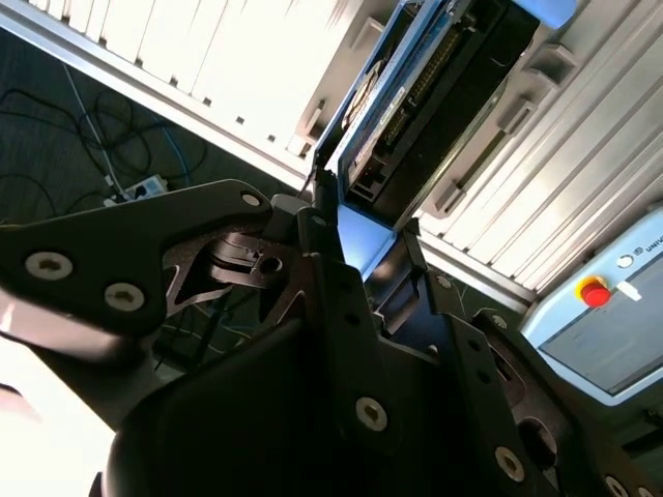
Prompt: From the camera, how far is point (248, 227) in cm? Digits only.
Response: 10.4

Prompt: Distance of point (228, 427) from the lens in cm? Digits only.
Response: 6.0

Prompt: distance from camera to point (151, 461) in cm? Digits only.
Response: 5.2

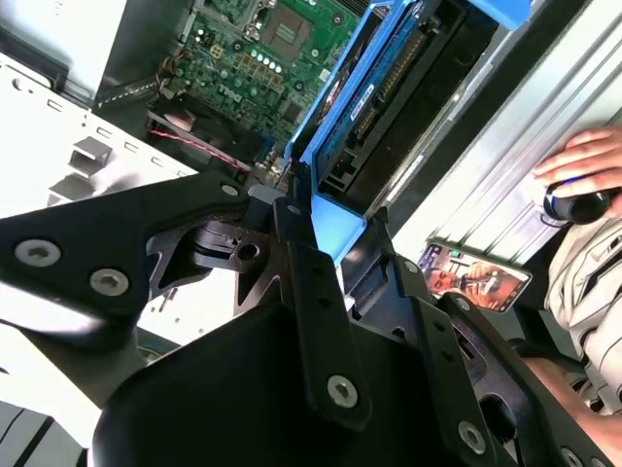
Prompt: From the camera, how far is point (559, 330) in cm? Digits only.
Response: 88.5

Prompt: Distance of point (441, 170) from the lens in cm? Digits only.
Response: 29.3

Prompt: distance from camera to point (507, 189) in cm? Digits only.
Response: 48.2

